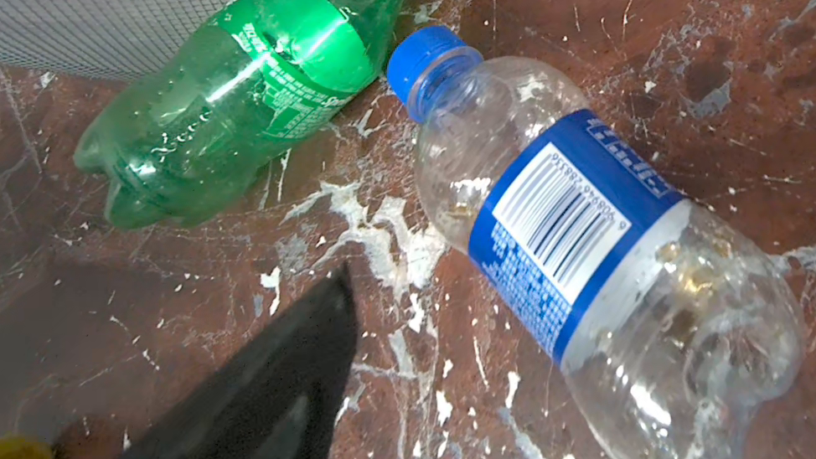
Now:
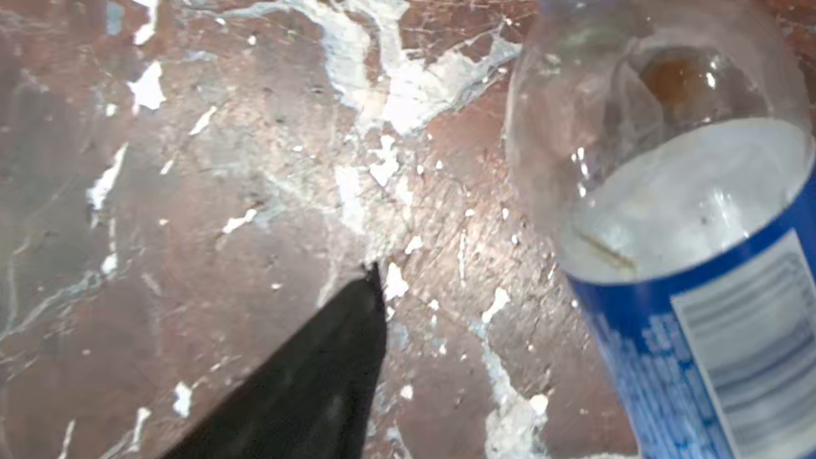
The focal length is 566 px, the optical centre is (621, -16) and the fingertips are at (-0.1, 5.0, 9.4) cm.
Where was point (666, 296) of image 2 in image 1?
[490, 213]
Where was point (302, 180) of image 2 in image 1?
[371, 357]
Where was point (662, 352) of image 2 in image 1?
[505, 252]
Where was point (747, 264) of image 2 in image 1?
[524, 170]
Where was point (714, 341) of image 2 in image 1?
[521, 223]
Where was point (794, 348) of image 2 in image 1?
[568, 205]
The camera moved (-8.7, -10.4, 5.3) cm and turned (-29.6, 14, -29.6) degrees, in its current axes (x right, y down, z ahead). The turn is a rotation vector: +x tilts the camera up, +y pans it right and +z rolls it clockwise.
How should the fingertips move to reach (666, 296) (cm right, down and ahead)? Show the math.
Same point in image 1: (490, 213)
Lens distortion: small
With the camera's turn undone = (490, 213) rotated by (29.6, -14, 29.6) degrees = (315, -211)
Parallax in y = -211 - 296 = -507 px
Pixels from centre = -211 - (-16) = -195 px
Depth = (focal length * move down - pixels from centre * move ahead) / parallax = (566 * (-10.4) - (-195) * 5.3) / (-507) = (-5886.4 - (-1033.5)) / (-507) = -4852.9 / (-507) = 9.6 cm
Right of the camera ≈ 0.8 cm
Down from the camera ≈ 5.0 cm
From the fingertips = (right, down, depth) - fingertips = (0.8, 5.0, 9.6) - (-0.1, 5.0, 9.4) = (0.9, 0.0, 0.2) cm
Between the fingers? yes
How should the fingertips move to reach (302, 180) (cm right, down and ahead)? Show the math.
Same point in image 1: (371, 357)
Lens distortion: small
With the camera's turn undone = (371, 357) rotated by (29.6, -14, 29.6) degrees = (140, -143)
Parallax in y = -143 - 180 = -323 px
Pixels from centre = -143 - (-16) = -127 px
Depth = (focal length * move down - pixels from centre * move ahead) / parallax = (566 * (-10.4) - (-127) * 5.3) / (-323) = (-5886.4 - (-673.1)) / (-323) = -5213.3 / (-323) = 16.1 cm
Right of the camera ≈ -9.0 cm
Down from the camera ≈ 5.3 cm
From the fingertips = (right, down, depth) - fingertips = (-9.0, 5.3, 16.1) - (-0.1, 5.0, 9.4) = (-8.9, 0.3, 6.7) cm
Between the fingers? no
